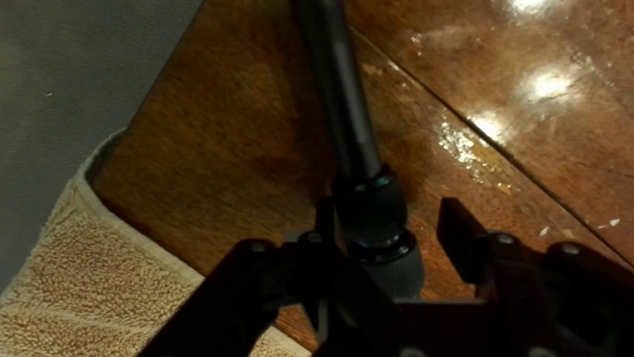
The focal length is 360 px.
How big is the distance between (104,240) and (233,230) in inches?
2.33

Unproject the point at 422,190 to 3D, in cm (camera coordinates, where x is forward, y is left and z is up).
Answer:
(18.1, -5.1, -0.5)

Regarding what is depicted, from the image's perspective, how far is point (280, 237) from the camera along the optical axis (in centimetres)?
18.3

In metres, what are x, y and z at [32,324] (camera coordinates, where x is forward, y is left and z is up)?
(0.181, 0.143, -0.072)

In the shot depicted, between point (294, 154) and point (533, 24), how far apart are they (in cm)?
11.9

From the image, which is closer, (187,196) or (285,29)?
(285,29)

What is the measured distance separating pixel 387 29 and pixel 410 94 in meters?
0.030

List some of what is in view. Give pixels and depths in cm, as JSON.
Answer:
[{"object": "rod", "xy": [348, 124], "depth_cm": 14.5}]

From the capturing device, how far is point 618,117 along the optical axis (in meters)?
0.177

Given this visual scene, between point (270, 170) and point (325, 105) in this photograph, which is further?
point (270, 170)

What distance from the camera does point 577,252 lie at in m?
0.114

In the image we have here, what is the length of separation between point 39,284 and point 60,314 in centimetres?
1.9

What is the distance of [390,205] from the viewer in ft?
0.503

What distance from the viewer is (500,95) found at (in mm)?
167

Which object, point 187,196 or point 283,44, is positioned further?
point 187,196

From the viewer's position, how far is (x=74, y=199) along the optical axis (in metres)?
0.164

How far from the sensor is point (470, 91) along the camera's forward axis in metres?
0.166

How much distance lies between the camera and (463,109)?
16.8 cm
